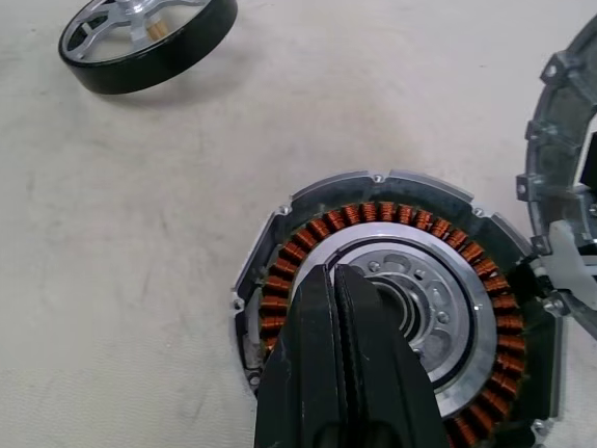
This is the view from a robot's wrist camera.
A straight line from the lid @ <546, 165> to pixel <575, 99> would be 1.9 centimeters long.
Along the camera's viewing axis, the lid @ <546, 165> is 10.6 centimeters out.
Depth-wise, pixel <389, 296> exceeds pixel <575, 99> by 2.2 centimeters.
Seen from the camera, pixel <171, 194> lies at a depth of 15.6 centimeters.
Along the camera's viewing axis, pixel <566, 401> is 12.4 centimeters out.
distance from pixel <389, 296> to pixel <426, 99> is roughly 11.4 centimeters
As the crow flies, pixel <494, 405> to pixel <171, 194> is 12.6 centimeters.
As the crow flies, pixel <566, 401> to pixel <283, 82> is 16.5 centimeters.
